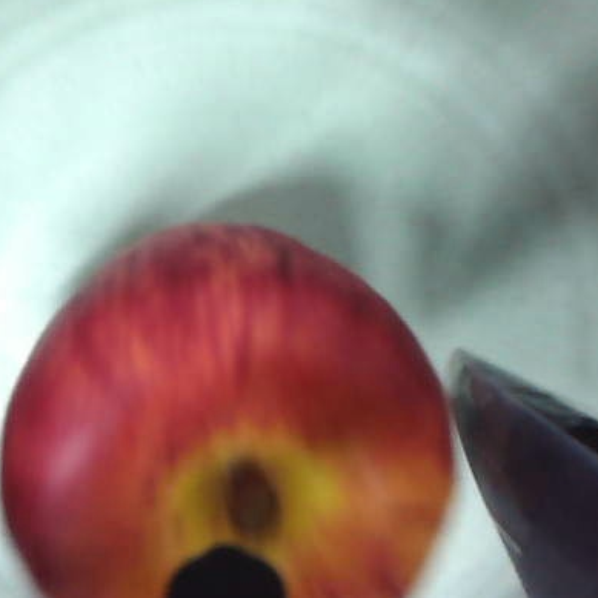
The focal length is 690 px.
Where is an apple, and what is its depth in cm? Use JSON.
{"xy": [226, 414], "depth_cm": 8.4}
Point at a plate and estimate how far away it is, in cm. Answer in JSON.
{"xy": [174, 71], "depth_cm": 14.4}
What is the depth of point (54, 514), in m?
0.09
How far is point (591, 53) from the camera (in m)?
0.13
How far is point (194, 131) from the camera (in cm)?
14.7
